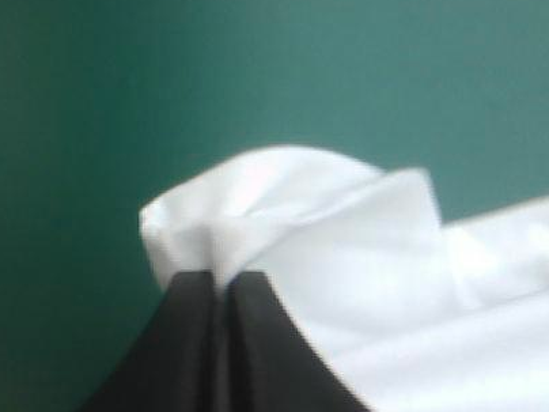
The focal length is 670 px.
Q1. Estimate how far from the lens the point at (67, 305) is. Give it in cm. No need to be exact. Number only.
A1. 24

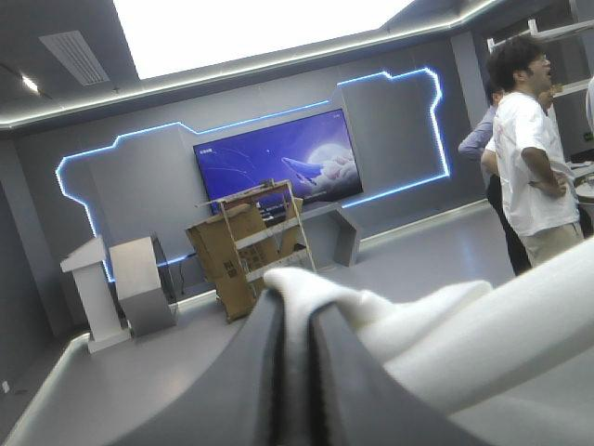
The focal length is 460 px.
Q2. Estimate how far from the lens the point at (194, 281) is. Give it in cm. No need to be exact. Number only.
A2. 521

